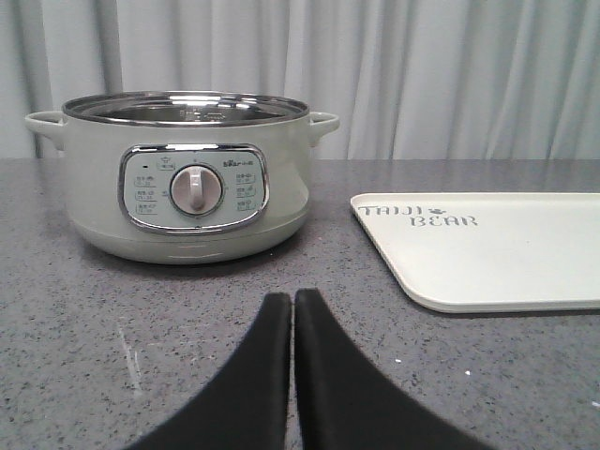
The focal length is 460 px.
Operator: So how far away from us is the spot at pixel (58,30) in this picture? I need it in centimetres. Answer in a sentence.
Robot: Relative to the camera, the spot at pixel (58,30) sits at a depth of 72.4 centimetres.
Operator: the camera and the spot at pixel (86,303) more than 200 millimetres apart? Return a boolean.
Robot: true
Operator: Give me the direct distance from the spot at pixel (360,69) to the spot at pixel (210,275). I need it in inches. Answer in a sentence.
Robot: Taking depth into account, the spot at pixel (360,69) and the spot at pixel (210,275) are 20.4 inches apart.
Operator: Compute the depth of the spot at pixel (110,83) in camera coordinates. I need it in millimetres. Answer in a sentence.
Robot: From the lens, the spot at pixel (110,83) is about 778 millimetres away.
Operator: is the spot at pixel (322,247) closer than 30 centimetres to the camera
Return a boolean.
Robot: false
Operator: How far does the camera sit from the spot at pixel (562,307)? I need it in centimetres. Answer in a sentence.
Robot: From the lens, the spot at pixel (562,307) is about 36.5 centimetres away.
